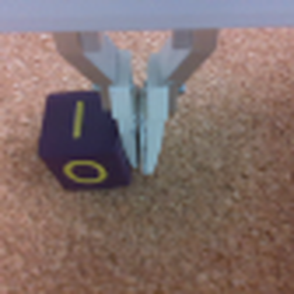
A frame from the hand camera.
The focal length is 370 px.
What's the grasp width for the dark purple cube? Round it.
3 cm.
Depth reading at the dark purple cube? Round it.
15 cm.
